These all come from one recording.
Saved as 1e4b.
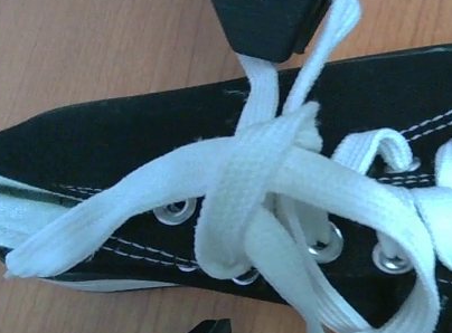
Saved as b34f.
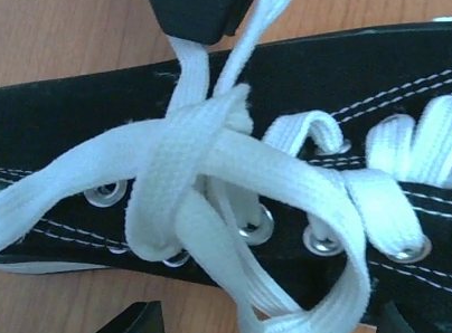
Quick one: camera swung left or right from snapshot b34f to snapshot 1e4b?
Left
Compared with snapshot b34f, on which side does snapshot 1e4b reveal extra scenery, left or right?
Left
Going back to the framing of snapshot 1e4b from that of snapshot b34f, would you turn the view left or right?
Left
